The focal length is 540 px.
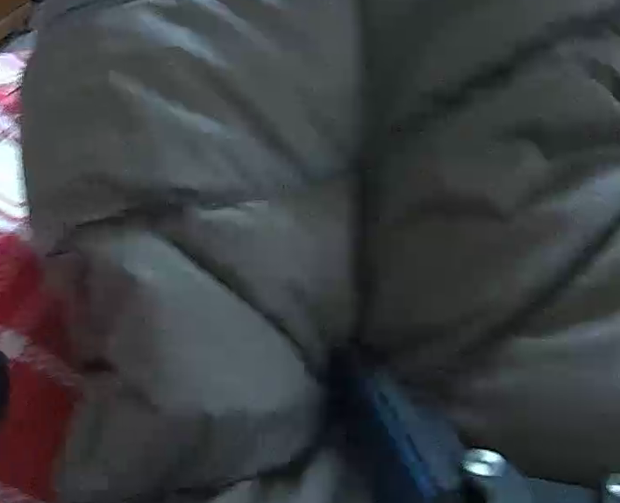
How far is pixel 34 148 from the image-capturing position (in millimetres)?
98

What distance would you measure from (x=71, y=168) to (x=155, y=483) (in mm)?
61

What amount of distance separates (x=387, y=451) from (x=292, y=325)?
30mm

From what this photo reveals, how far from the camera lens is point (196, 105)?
3.93 inches

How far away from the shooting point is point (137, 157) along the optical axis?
0.304ft

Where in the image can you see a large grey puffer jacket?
(384,167)

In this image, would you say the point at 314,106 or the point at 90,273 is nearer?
the point at 90,273

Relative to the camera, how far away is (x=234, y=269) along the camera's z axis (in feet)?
0.32

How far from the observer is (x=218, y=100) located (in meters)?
0.10

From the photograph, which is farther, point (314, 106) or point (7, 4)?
point (7, 4)

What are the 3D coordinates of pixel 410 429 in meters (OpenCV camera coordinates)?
(0.019, 0.031, 0.092)

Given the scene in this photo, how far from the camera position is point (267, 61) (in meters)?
0.11

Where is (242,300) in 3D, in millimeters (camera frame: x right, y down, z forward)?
(-12, 9, 98)

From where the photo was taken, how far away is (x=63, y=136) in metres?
0.10

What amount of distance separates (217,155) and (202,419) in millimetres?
48

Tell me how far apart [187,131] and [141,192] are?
1.5cm

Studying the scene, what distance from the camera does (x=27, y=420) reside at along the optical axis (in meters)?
0.12
